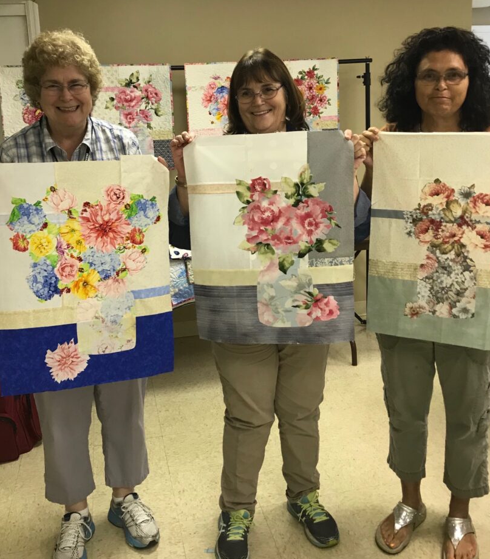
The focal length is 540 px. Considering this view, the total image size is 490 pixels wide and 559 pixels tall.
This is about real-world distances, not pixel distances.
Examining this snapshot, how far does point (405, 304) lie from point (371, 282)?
0.35ft

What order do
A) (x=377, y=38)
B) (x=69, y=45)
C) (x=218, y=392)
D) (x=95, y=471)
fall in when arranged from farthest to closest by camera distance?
(x=377, y=38) > (x=218, y=392) > (x=95, y=471) > (x=69, y=45)

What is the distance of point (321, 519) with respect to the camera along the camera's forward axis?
5.33 ft

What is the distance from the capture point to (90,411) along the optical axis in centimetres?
159

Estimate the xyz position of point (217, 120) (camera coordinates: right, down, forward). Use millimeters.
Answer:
(-167, -947, 3229)

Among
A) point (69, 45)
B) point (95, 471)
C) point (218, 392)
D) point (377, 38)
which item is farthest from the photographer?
point (377, 38)

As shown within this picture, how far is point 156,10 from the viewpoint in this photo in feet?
10.5

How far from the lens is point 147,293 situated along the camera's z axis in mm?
1459

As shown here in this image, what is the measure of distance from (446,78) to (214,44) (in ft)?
7.42

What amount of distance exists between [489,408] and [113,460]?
1.10m

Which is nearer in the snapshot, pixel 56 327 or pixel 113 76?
pixel 56 327

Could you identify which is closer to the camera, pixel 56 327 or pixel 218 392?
pixel 56 327

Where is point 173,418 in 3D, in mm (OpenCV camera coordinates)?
(-324, 632, 2468)

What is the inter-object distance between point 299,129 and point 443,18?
275 centimetres

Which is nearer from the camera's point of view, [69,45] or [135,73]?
[69,45]

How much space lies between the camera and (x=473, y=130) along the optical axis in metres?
1.41

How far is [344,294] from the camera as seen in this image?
144cm

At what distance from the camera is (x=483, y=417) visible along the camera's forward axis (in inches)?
58.2

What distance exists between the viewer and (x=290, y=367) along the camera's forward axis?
4.92ft

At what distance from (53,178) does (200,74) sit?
2.06 metres

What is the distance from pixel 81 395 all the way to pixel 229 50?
2.54 m

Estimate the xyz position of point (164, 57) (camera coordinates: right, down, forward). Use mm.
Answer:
(-482, -1335, 3254)

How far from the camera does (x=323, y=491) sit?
1.88 meters
